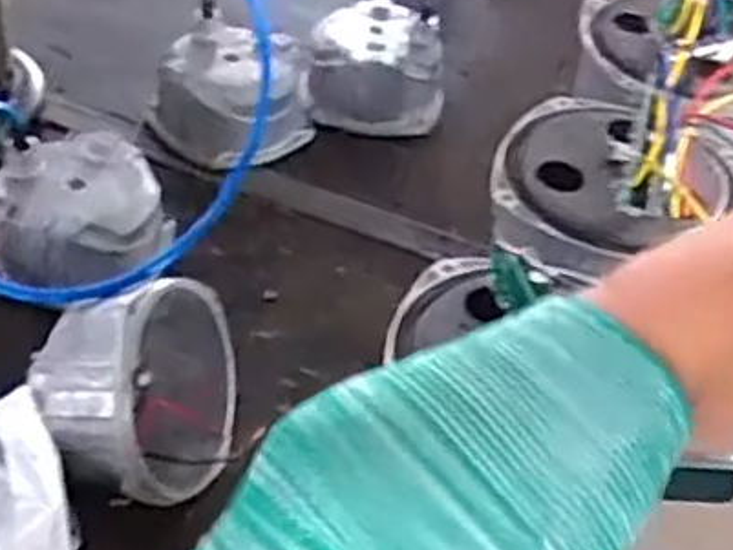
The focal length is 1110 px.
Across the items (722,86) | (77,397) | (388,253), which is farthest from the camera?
(388,253)

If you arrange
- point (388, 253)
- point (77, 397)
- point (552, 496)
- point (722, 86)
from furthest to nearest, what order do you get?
point (388, 253) → point (722, 86) → point (77, 397) → point (552, 496)

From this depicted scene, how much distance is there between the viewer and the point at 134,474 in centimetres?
61.7

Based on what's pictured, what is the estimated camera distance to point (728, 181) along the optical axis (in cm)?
61.9

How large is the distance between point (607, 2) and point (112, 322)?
395mm

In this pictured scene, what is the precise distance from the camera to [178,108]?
3.136ft

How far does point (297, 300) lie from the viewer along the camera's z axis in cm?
86.0

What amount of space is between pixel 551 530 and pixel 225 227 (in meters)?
0.680

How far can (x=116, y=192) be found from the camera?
79.5cm

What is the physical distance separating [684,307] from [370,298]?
608 mm

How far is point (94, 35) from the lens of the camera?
1.158 meters

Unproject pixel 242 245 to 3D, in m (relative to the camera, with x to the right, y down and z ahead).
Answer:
(-0.100, -0.023, 0.890)

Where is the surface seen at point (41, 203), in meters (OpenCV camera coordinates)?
(-0.234, -0.051, 0.798)

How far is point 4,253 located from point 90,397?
23.7cm

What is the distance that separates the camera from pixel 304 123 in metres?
1.042

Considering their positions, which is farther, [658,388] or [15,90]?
[15,90]

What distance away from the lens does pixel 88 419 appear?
617mm

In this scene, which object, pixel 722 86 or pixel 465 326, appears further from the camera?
pixel 722 86

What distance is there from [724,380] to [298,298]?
0.603 m

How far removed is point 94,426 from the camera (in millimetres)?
615

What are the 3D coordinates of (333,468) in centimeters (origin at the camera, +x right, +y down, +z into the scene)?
(-0.7, 4.4, 24.6)

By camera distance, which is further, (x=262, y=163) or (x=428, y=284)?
(x=262, y=163)

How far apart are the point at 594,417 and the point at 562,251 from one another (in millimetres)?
309
